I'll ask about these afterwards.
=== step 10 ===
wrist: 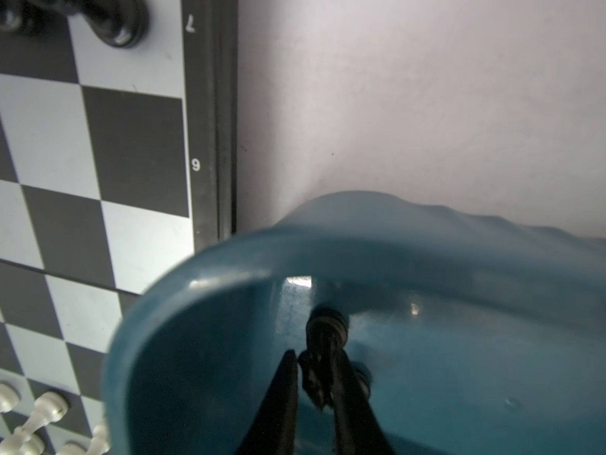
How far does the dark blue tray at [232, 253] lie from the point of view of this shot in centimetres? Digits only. 3.5
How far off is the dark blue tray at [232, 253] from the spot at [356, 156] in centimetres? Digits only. 6.7
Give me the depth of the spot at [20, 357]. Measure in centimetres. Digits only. 14.6
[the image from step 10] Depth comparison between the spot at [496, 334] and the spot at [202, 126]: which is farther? spot at [496, 334]
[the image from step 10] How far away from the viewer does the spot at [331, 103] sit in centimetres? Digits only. 8.5
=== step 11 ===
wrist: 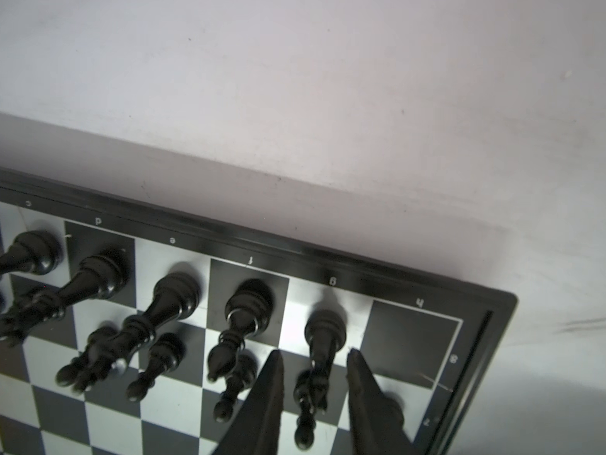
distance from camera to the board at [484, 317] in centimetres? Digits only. 10.1
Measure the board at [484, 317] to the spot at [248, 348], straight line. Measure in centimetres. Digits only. 10.3
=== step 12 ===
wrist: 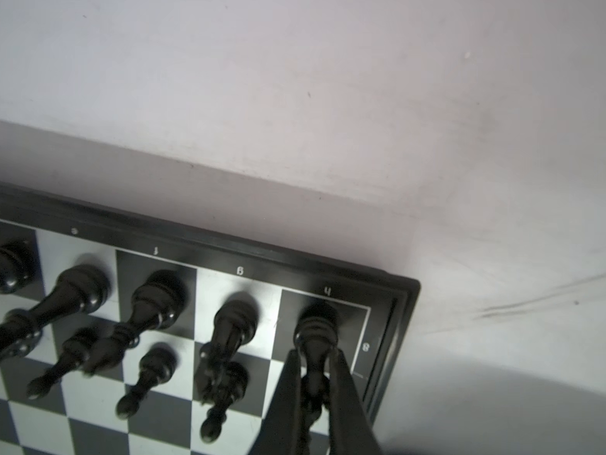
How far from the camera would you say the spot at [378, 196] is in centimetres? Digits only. 10.8
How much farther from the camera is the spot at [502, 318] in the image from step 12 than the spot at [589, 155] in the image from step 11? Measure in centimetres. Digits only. 2.4
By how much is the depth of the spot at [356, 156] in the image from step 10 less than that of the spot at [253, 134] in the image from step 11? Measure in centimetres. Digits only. 2.6
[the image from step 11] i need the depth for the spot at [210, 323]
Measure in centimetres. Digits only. 12.5
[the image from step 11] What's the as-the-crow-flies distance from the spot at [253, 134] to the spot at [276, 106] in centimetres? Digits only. 1.5
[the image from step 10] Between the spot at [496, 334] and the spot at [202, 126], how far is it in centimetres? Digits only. 12.4
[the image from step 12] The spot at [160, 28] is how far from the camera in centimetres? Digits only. 9.9
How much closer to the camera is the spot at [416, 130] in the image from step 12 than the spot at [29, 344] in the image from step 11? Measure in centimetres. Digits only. 5.5
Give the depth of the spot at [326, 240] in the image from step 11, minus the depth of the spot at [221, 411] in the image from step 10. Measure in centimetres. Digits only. 2.4
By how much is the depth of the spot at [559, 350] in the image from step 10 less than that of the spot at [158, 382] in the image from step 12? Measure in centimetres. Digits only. 2.7
